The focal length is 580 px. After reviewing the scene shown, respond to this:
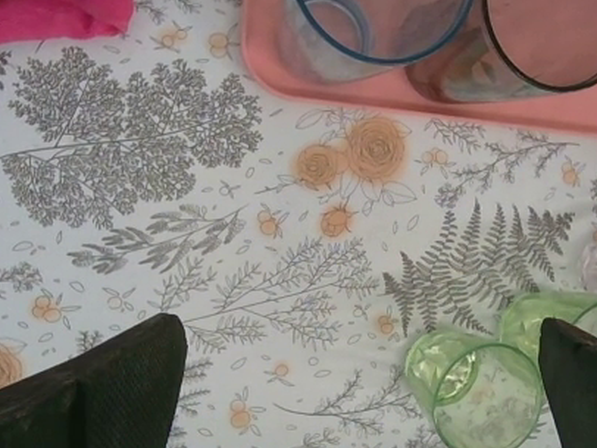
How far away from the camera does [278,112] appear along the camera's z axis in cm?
38.1

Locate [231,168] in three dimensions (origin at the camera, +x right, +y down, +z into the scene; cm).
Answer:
(-4.2, -3.5, 37.9)

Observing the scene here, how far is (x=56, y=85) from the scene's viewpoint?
0.360m

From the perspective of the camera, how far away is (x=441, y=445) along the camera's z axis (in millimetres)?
414

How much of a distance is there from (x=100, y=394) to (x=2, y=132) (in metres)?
0.299

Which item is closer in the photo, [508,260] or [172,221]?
[172,221]

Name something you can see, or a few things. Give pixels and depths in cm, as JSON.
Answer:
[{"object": "smoky grey-purple tumbler", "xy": [552, 5], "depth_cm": 29.8}, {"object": "white floral tablecloth", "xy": [184, 196], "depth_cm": 37.5}]

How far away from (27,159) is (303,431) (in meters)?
0.248

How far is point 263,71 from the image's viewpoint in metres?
0.375

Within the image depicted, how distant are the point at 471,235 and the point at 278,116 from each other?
16.0 cm

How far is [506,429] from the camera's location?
1.158 ft

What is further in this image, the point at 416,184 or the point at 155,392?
the point at 416,184

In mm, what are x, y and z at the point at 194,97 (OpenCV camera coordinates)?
(-64, -79, 373)

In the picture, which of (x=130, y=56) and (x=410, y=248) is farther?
(x=410, y=248)

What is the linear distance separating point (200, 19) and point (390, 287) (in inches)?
8.41

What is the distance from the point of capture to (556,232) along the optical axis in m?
0.419

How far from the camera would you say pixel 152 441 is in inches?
5.02

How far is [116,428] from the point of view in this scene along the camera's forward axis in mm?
110
